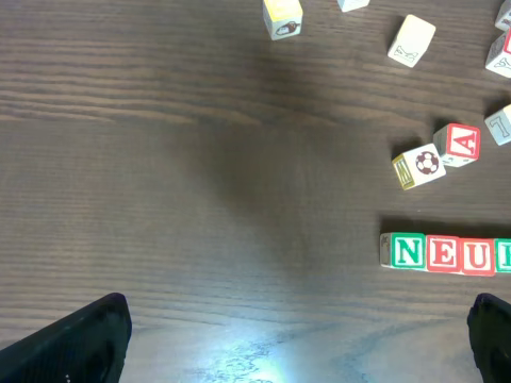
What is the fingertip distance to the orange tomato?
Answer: not in view
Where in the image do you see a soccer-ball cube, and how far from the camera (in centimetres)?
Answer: (422, 166), 29.7 cm
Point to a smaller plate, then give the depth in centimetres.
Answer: not in the image
